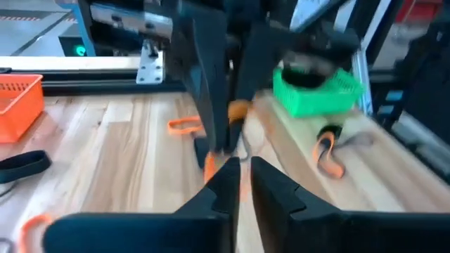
What's the fingertip-to-target distance if the target is the orange basket at pixel 19,116?
=> The gap is 367 millimetres.
how far in front of the tool tip is the green basket at pixel 330,99, along the approach
=> 311 millimetres from the fingertips.
Find the left/right offset of the green basket at pixel 330,99 relative to the tips of the gripper.
=> Just about 179 millimetres right.
